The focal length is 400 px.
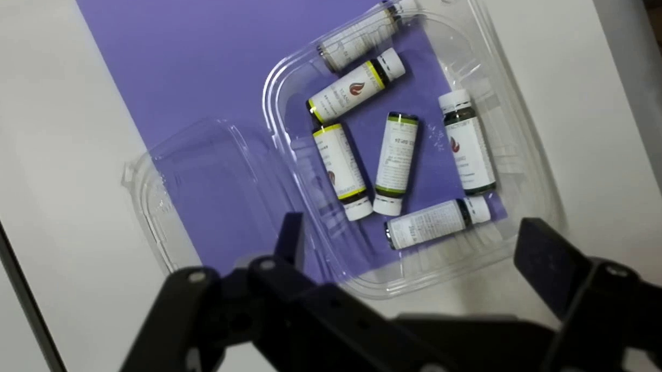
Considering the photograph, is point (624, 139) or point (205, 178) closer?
point (624, 139)

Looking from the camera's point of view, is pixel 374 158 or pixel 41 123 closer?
pixel 374 158

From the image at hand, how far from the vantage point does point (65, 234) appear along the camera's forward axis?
1.293 feet

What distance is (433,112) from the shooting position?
312 mm

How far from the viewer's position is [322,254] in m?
0.34

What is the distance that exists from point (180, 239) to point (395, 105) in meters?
0.23

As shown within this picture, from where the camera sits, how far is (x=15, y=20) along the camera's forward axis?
37.6cm

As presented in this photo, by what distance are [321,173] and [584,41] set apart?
8.72 inches

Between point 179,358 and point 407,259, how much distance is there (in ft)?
0.88

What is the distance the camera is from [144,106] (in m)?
0.36

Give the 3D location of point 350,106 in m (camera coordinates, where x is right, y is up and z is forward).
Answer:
(0.015, 0.062, 0.308)

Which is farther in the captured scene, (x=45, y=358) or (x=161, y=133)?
(x=45, y=358)

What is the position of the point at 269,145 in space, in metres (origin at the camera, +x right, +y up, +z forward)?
(-0.053, 0.035, 0.341)

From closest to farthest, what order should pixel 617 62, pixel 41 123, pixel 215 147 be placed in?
1. pixel 617 62
2. pixel 215 147
3. pixel 41 123

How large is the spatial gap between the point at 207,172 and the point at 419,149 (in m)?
0.18

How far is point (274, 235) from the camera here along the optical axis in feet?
1.15

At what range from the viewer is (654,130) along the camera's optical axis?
0.29 meters

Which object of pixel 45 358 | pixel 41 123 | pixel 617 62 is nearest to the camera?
pixel 617 62

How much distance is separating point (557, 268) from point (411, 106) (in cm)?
20.6

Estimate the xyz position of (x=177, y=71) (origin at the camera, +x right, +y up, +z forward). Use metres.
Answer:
(-0.134, 0.100, 0.350)

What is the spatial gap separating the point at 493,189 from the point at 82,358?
16.92 inches

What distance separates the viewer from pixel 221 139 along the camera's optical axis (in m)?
0.35

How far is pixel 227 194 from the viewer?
13.95 inches
